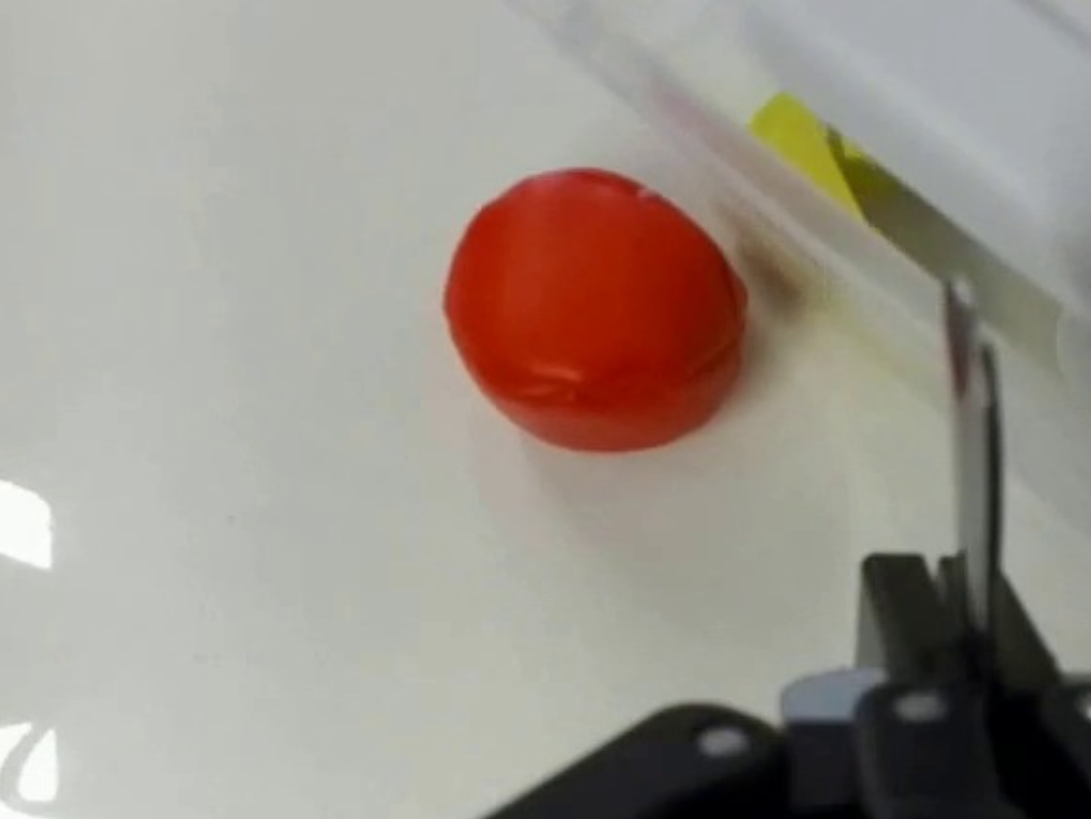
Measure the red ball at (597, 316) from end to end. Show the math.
Physical span ~ 6.1 cm
Edges: (485, 204), (705, 424)
Apparent span = sqrt((705 - 485)**2 + (424 - 204)**2) = 311 px
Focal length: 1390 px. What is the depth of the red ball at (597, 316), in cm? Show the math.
Depth = focal length * physical span / apparent span = 1390 * 6.1 / 311 = 27.3 cm
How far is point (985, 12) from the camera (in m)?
0.172
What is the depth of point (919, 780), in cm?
11.4
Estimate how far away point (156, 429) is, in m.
0.307
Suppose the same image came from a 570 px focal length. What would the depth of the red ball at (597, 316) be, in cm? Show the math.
Depth = focal length * physical span / apparent span = 570 * 6.1 / 311 = 11.2 cm
